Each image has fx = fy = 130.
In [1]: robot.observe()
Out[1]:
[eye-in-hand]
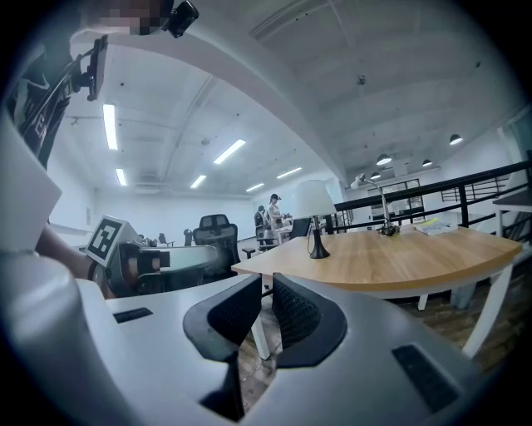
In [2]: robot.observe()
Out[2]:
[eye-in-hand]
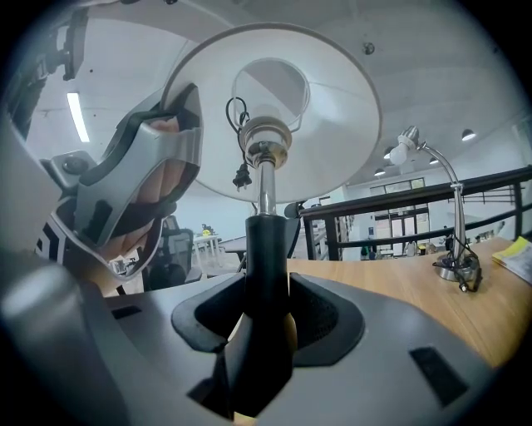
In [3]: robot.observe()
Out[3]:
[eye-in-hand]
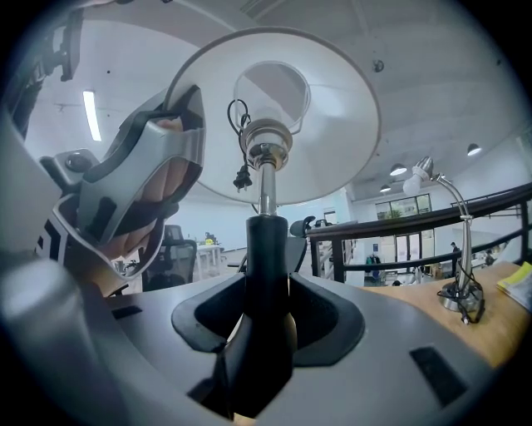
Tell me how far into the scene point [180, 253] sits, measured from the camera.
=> Roughly 0.90 meters.
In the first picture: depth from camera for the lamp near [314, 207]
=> Roughly 0.52 meters.
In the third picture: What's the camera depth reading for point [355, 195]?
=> Roughly 5.71 meters.
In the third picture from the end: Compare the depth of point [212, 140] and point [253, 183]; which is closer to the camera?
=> Point [212, 140].
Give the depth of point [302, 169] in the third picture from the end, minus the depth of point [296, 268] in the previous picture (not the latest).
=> 5.39 meters.
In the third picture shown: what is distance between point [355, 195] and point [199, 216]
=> Roughly 7.74 meters.
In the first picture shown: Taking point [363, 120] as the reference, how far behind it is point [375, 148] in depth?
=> Roughly 1.20 meters.
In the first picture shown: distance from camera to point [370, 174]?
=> Roughly 5.28 meters.
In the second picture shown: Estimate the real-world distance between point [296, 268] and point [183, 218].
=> Roughly 5.74 meters.
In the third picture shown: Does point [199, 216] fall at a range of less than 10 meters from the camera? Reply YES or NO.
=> YES.
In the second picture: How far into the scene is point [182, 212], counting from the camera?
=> Roughly 4.93 meters.
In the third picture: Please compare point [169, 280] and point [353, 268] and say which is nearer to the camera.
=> Point [353, 268].
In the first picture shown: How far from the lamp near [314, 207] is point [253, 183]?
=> Roughly 6.59 meters.
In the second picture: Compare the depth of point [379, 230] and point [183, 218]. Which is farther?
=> Point [379, 230].
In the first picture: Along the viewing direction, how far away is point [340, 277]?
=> Roughly 0.34 meters.
